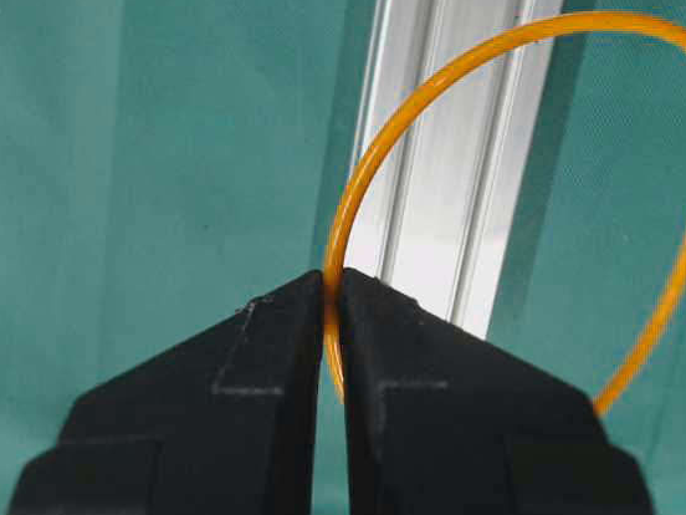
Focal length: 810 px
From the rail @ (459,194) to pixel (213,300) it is 11.1 cm.
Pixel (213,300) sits 33.2 cm from the camera.
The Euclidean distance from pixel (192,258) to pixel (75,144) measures 6.3 cm.
